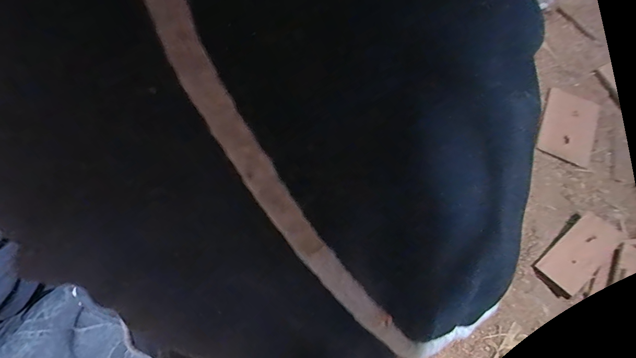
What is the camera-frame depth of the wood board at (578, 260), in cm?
48.5
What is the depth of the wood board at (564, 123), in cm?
58.2
